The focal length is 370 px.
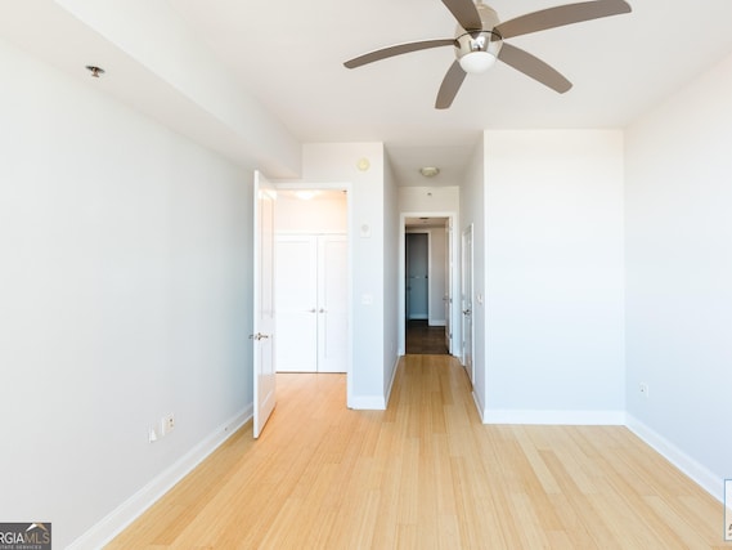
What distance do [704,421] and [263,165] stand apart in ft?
12.4

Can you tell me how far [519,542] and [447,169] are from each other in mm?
3994

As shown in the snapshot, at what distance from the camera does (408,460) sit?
2720mm

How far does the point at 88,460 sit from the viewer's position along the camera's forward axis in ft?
6.14

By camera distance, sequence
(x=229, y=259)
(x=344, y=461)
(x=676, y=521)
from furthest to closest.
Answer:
(x=229, y=259) > (x=344, y=461) > (x=676, y=521)

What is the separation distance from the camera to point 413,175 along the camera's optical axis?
5.13 meters

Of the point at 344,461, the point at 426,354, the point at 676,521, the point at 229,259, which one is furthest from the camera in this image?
the point at 426,354

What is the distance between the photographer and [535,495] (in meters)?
2.25

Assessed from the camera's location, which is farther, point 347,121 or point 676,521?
point 347,121

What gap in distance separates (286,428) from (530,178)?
312 cm

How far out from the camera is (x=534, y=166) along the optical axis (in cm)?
331

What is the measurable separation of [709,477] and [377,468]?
210 centimetres

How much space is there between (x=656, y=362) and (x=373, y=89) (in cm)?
296

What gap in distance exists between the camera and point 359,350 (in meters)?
3.78

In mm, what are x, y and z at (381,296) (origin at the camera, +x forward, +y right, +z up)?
(3760, 163, -220)

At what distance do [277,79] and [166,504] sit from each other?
2.74 m

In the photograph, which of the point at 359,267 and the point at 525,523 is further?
the point at 359,267

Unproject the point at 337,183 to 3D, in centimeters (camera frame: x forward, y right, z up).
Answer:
(376, -28, 92)

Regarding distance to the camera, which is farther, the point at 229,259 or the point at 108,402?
the point at 229,259

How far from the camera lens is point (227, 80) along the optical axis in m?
2.37

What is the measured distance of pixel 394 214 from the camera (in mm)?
5105

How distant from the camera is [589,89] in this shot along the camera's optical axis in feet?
8.35

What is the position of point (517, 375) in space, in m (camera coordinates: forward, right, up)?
(3.32, 1.38, -0.91)
